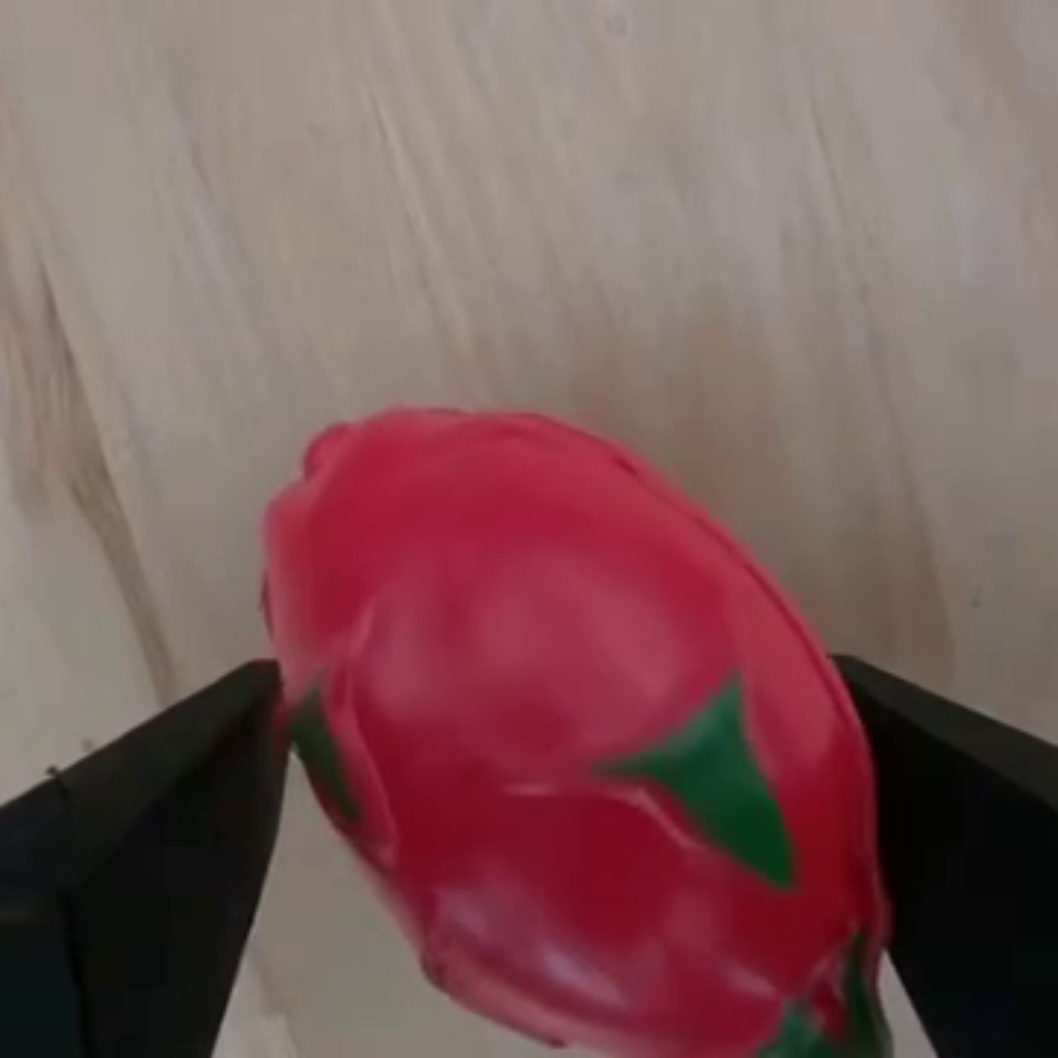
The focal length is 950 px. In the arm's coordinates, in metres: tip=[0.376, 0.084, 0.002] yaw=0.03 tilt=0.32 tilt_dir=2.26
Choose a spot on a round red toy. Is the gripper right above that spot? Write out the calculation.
Round red toy: pixel (583, 747)
Spot straight below the gripper: (545, 694)
Offset right in the picture ≈ 0.006 m
Offset up in the picture ≈ 0.007 m (measured in the arm's xy plane; from this camera angle, the point appears below the landing spot)
Picture right, in the arm's axes = (cos(yaw), sin(yaw)) = (cos(0.03), sin(0.03)) = (1.000, 0.030)
Picture up, in the arm's axes = (-sin(yaw), cos(yaw)) = (-0.030, 1.000)
Move = offset right × picture right + offset up × picture up = 0.006 × (1.000, 0.030) + 0.007 × (-0.030, 1.000) = (0.006, 0.007) m
Goal = tip + move = (0.376, 0.084) + (0.006, 0.007) = (0.382, 0.091) m
Distance to move = √(0.006² + 0.007²) = 0.009 m
Lined up (within 0.02 m)? 0.009 < 0.02, so yes
